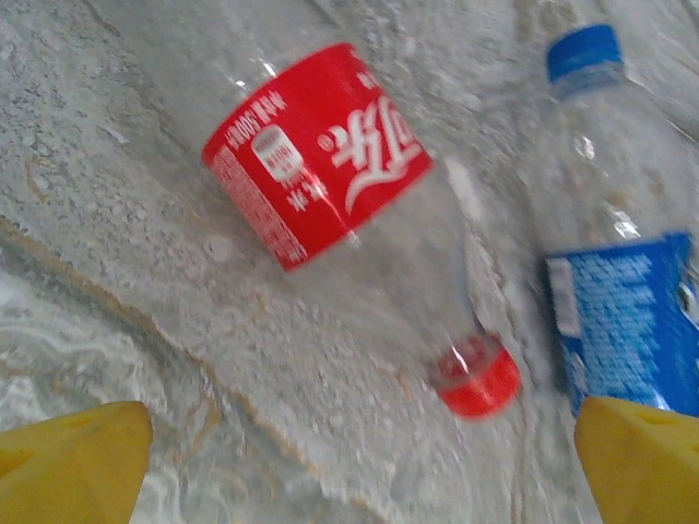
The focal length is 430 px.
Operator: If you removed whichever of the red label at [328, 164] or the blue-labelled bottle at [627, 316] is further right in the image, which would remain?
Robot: the red label
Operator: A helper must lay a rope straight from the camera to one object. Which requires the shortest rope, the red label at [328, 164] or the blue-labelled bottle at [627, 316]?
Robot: the red label
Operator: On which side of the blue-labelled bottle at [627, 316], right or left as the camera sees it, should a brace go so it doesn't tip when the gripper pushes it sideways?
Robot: right
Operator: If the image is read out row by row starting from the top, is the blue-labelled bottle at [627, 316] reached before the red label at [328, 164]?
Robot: no
